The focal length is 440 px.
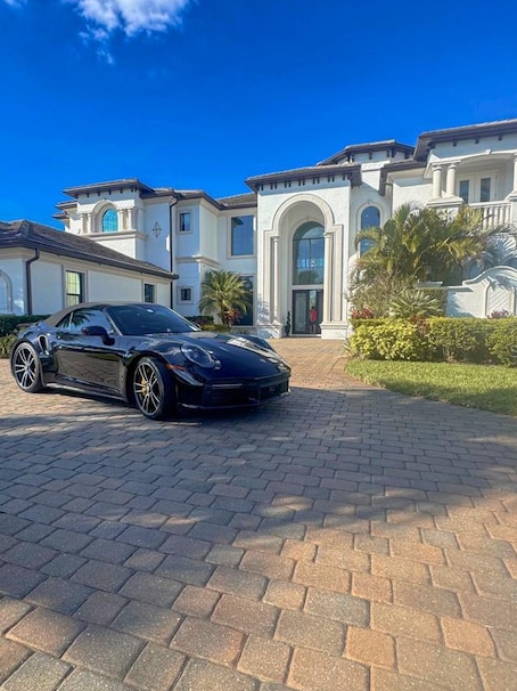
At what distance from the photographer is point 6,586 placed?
1.96 metres

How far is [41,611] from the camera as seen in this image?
1.81 metres

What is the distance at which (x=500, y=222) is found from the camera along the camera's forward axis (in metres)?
18.6

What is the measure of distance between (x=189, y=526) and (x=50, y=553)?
0.77m

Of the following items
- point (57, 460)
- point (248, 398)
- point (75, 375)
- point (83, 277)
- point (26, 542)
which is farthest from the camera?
point (83, 277)

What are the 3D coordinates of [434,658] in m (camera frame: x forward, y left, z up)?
(1.71, -0.66, -1.18)

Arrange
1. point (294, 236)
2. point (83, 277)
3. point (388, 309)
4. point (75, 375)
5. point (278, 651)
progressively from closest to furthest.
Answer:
point (278, 651) < point (75, 375) < point (388, 309) < point (83, 277) < point (294, 236)

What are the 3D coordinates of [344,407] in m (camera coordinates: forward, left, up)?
(6.01, -1.13, -0.83)

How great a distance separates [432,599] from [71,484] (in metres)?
2.44

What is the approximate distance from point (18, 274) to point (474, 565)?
51.3 ft

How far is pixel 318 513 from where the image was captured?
2845 millimetres

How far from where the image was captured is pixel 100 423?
481cm

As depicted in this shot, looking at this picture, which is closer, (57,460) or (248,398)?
(57,460)

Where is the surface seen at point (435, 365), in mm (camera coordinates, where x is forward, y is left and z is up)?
(9700, -3707, -418)

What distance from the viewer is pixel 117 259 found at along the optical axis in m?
19.7

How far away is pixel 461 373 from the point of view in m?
8.57

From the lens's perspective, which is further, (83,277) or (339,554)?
(83,277)

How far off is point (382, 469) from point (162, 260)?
80.1 ft

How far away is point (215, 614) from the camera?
1864 millimetres

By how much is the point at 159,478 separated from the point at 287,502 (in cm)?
99

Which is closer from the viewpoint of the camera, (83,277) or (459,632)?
(459,632)

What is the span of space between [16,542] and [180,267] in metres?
25.1

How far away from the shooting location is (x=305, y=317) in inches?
1017
